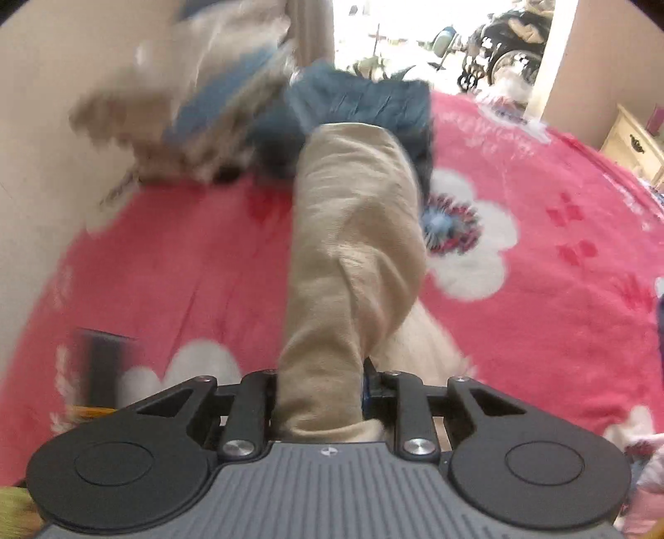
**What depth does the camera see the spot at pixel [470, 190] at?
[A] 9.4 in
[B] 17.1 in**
B

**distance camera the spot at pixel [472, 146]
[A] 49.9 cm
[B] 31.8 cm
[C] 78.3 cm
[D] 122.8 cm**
A

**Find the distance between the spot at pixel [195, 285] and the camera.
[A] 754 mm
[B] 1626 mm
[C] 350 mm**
C

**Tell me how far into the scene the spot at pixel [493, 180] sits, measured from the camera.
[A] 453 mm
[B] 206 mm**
A

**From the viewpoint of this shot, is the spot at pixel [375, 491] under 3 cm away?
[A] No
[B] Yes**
A

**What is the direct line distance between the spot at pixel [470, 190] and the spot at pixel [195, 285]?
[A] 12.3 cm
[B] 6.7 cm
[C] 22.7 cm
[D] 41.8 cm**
D

